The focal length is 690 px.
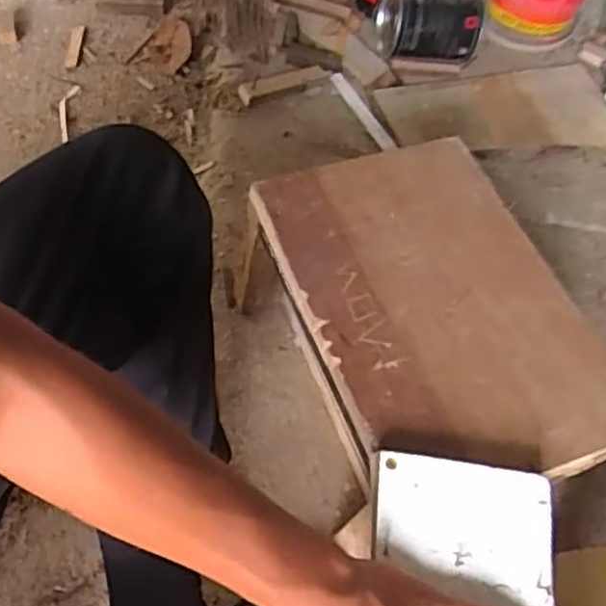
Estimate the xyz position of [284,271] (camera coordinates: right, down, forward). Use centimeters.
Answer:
(-1.7, -2.9, 61.1)

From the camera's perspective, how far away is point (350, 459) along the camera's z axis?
73.9 cm

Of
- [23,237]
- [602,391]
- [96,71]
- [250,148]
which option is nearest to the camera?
[23,237]

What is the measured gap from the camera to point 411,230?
2.139 ft

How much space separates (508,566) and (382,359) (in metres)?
0.167

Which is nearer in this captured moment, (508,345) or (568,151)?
(508,345)

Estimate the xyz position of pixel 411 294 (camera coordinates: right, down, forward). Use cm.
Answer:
(9.0, -0.9, 60.7)

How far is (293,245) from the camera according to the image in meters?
0.618

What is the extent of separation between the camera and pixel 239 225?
0.871 metres

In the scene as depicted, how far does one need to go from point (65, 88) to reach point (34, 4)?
191 mm

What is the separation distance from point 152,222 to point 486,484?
0.983ft

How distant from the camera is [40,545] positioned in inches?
27.12

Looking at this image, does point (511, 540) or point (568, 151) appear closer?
point (511, 540)

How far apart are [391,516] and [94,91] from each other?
30.36 inches

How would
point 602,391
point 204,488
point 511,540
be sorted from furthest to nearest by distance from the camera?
point 602,391, point 511,540, point 204,488

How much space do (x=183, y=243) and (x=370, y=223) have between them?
0.213 meters

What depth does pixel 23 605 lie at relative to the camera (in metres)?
0.663

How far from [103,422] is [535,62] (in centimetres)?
100.3

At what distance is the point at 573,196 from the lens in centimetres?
99.2

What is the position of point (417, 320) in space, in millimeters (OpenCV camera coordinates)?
(93, 13, 596)

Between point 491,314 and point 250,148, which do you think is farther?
point 250,148

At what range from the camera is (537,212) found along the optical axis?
3.169 ft

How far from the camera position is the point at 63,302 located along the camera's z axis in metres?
0.461
